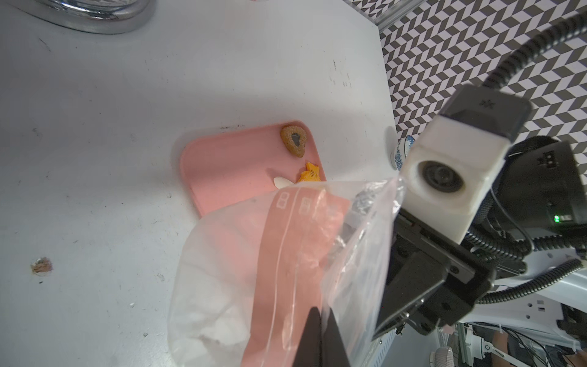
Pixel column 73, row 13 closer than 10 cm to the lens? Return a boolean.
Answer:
false
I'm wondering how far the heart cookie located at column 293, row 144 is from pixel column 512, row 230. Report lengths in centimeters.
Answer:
29 cm
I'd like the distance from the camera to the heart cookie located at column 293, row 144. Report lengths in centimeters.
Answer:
35 cm
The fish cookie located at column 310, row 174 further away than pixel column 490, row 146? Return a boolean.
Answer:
true
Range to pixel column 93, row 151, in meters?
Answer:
0.19 m
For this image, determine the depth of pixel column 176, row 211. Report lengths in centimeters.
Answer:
23 cm
